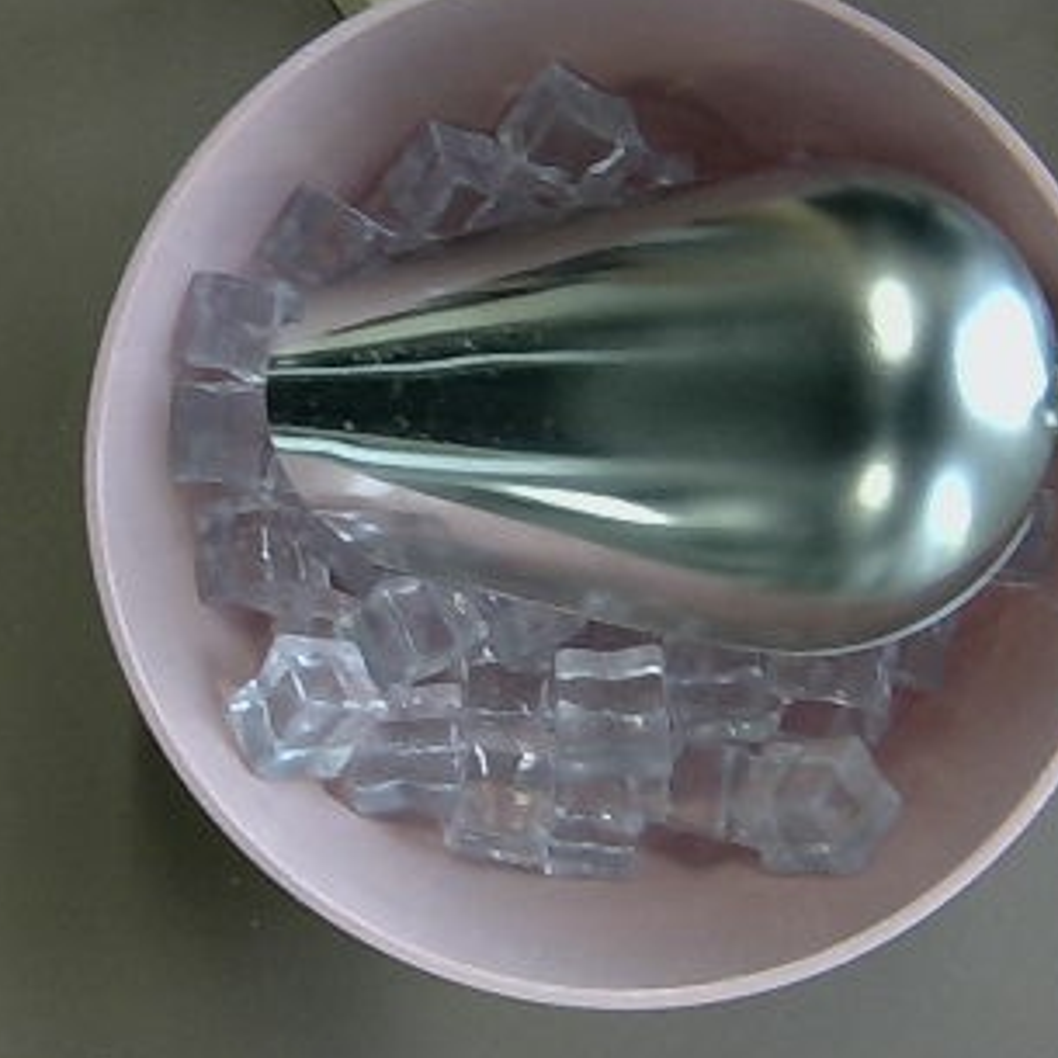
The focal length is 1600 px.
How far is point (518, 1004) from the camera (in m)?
0.388
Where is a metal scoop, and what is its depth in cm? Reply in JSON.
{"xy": [761, 411], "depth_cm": 28.6}
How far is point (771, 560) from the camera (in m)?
0.294
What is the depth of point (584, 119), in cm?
34.2
